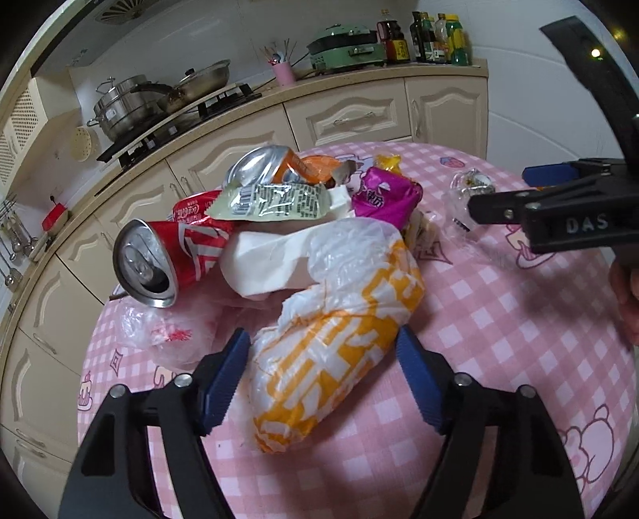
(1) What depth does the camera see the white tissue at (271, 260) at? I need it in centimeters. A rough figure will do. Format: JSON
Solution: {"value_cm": 13}
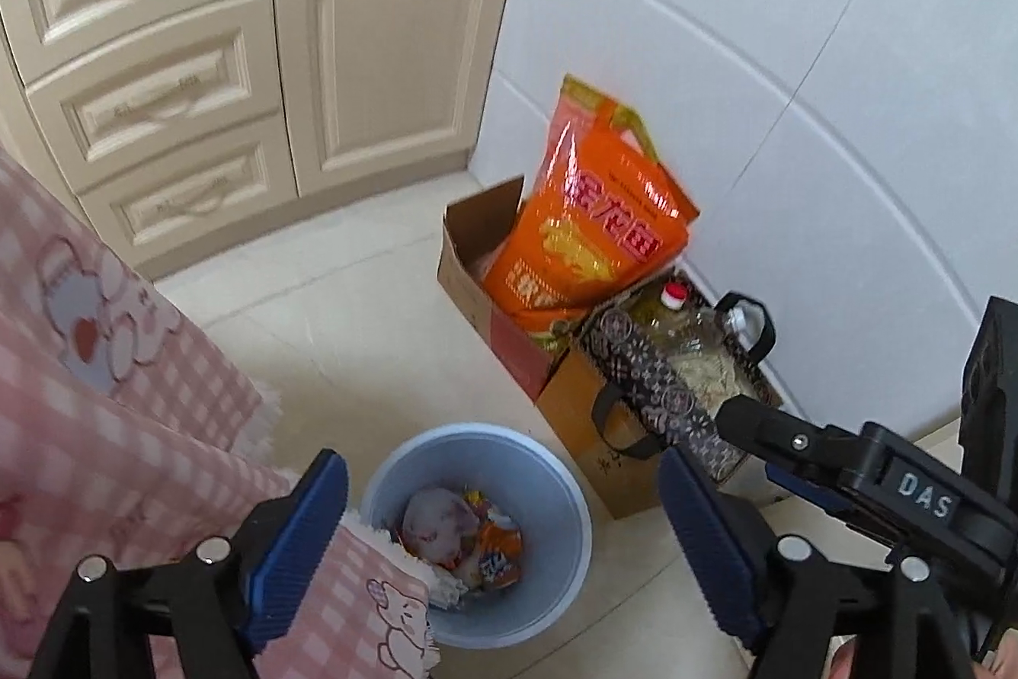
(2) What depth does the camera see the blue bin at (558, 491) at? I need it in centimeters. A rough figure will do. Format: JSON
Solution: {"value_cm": 51}
